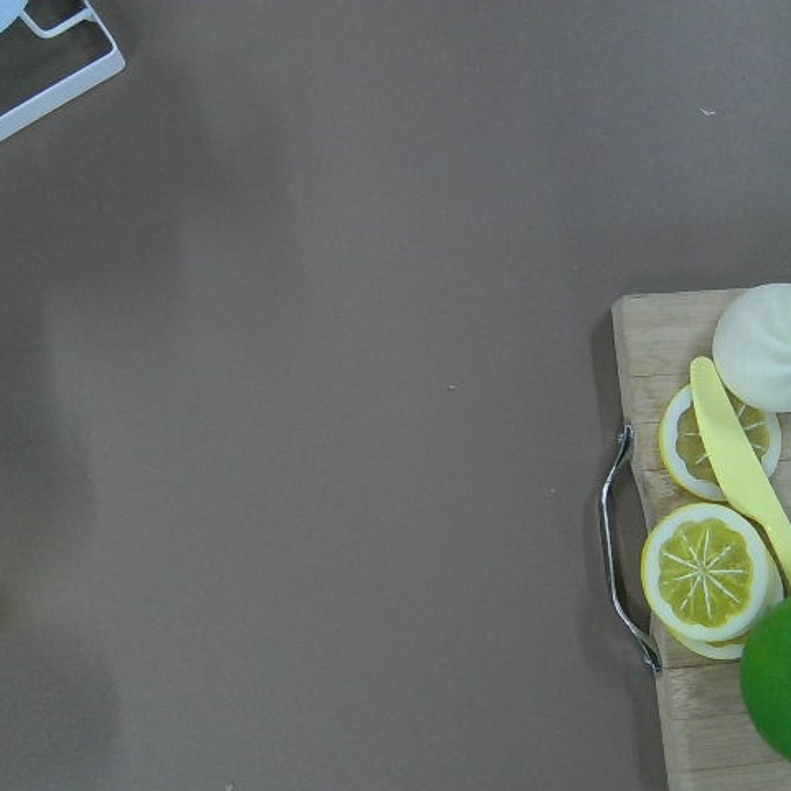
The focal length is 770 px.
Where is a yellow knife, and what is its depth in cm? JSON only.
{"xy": [737, 465], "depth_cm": 33.8}
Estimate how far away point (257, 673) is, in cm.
33.8
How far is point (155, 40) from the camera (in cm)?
37.8
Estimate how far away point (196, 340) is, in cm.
35.8
